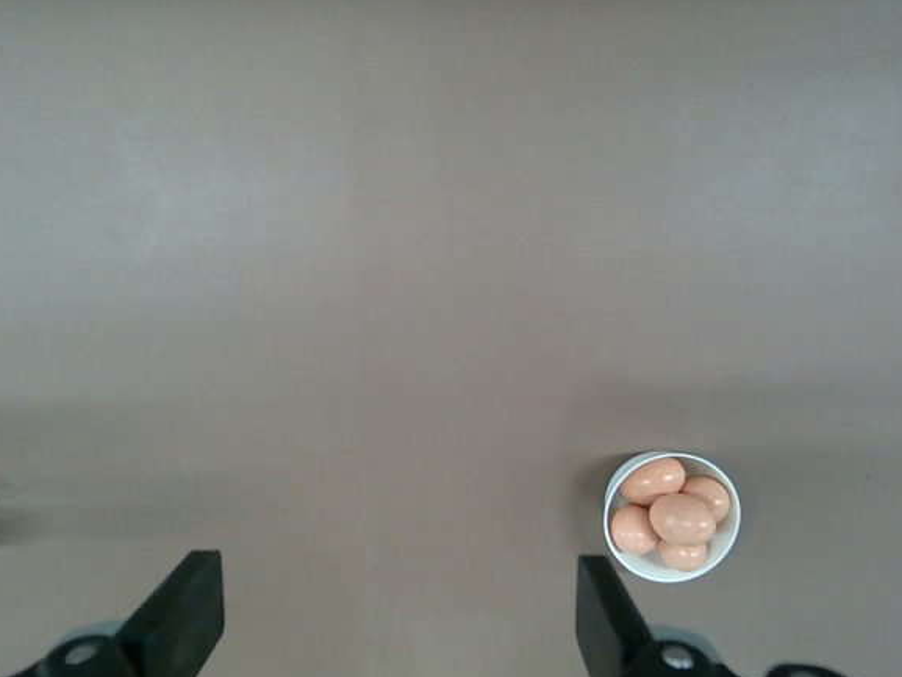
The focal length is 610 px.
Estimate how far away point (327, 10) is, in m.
0.521
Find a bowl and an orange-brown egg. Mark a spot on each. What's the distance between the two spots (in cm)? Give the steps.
Bowl: at (647, 565), depth: about 54.1 cm
Orange-brown egg: at (633, 533), depth: about 52.7 cm
Gap across the image: about 3.7 cm
Depth gap = 54.1 - 52.7 = 1.4 cm
Distance = sqrt(gap across the image^2 + depth gap^2) = sqrt(3.7^2 + 1.4^2) = 4.0 cm
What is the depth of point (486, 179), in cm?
53.7
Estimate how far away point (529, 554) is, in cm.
58.6
